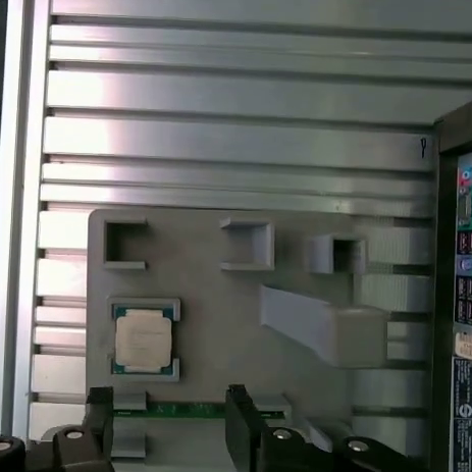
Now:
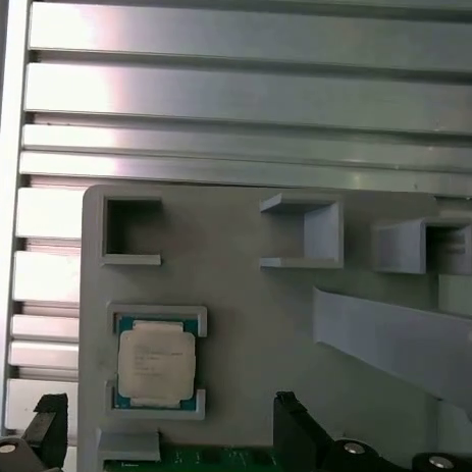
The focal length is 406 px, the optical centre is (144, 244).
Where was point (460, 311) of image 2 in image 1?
[371, 301]
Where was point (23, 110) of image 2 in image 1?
[43, 152]
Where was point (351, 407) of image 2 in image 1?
[288, 373]
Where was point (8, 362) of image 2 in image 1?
[33, 342]
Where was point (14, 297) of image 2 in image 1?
[37, 293]
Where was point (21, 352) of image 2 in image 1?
[43, 334]
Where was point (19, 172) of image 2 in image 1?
[40, 199]
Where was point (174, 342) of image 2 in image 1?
[156, 324]
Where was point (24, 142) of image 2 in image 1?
[44, 176]
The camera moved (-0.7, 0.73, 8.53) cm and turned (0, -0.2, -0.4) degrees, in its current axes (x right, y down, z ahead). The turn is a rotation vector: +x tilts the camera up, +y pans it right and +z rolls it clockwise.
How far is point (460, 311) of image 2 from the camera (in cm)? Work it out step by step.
Same point in image 1: (371, 301)
Lens distortion: small
Without the rotation = (371, 301) rotated by (0, 0.2, 0.4) degrees = (372, 303)
Disparity in x = 372 - 460 = -88 px
Pixels from centre = 372 - 144 = 228 px
Depth = (focal length · move right - pixels from centre · move ahead) / disparity = (406 · (-0.7) - 228 · 8.53) / (-88) = (-284.2 - 1944.84) / (-88) = -2229.04 / (-88) = 25.3 cm
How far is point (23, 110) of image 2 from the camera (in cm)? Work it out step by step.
Same point in image 1: (43, 152)
Lens distortion: small
Without the rotation = (43, 152) rotated by (0, 0.2, 0.4) degrees = (45, 151)
Disparity in y = 151 - 110 = 41 px
Pixels from centre = 151 - 244 = -93 px
Depth = (focal length · move down - pixels from centre · move ahead) / disparity = (406 · 0.73 - (-93) · 8.53) / 41 = (296.38 - (-793.29)) / 41 = 1089.67 / 41 = 26.6 cm
